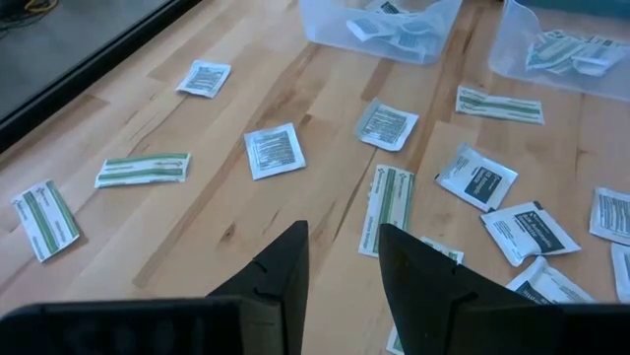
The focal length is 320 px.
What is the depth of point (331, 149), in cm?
31.6
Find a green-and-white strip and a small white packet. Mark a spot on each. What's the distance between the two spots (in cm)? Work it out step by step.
Green-and-white strip: pixel (160, 168), depth ~ 30.9 cm
Small white packet: pixel (526, 232), depth ~ 25.5 cm
Gap across the image ~ 32.5 cm
Depth gap = 30.9 - 25.5 = 5.4 cm
Straight-line distance = sqrt(gap across the image**2 + depth gap**2) = sqrt(32.5**2 + 5.4**2) = 32.9 cm
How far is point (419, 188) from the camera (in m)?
0.285
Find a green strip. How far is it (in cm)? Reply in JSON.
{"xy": [37, 213], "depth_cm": 28.8}
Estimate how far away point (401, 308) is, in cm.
8.5
